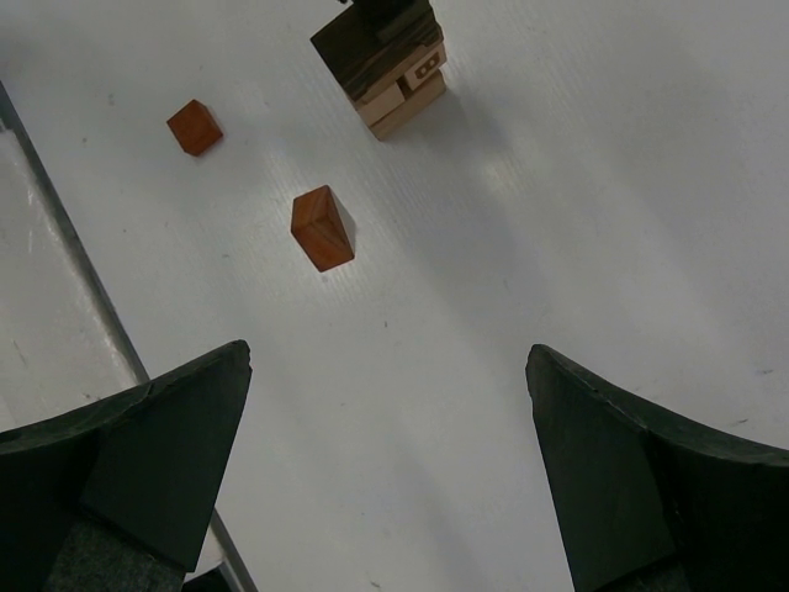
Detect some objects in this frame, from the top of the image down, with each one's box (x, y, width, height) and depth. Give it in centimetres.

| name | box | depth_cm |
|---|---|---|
| small brown wooden cube | [312, 0, 134, 141] | 27.4 |
| dark brown wooden block | [312, 5, 131, 101] | 24.9 |
| light wooden block | [404, 43, 42, 47] | 29.6 |
| light wooden block | [370, 70, 76, 71] | 32.4 |
| light wooden block | [358, 84, 48, 42] | 30.3 |
| reddish-brown wooden block | [168, 100, 55, 57] | 36.4 |
| reddish-brown wooden block | [291, 186, 64, 87] | 33.4 |

